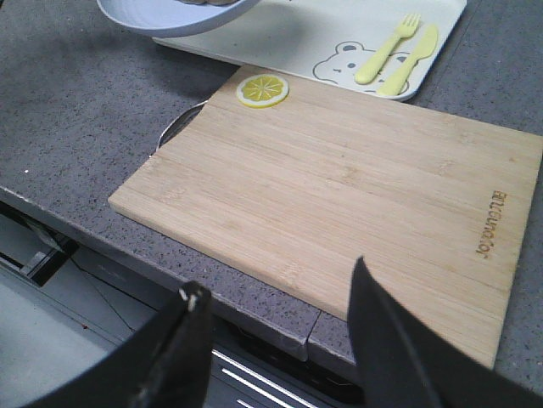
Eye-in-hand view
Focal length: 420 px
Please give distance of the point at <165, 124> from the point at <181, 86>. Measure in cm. about 7cm
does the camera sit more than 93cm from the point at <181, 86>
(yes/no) no
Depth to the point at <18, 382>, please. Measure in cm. about 104cm
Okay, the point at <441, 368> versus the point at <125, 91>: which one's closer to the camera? the point at <441, 368>
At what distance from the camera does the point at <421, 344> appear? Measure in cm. about 8cm
